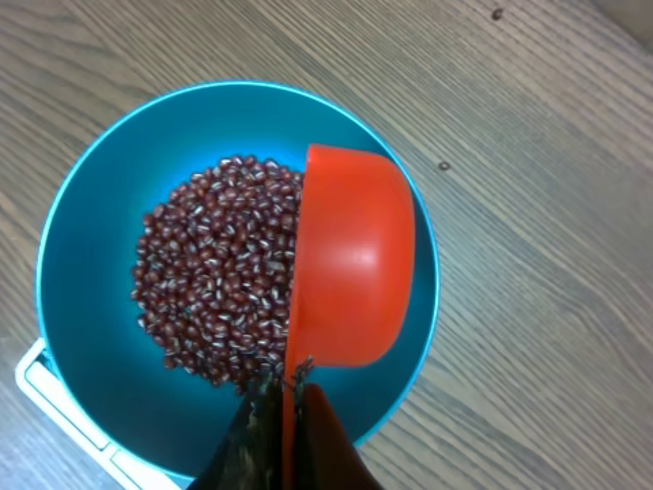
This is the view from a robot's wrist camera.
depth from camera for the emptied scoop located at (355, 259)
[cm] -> 10.1 centimetres.
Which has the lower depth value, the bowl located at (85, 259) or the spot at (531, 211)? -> The bowl located at (85, 259).
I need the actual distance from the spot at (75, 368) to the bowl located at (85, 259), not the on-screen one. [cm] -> 5.0 centimetres.
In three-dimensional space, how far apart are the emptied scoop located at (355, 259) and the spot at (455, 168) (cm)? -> 21.5 centimetres.
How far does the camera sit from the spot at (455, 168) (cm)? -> 29.5 centimetres.
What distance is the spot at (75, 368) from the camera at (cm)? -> 17.9 centimetres.
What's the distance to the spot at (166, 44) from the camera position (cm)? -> 29.0 centimetres.
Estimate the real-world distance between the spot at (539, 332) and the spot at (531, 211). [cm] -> 7.8 centimetres.
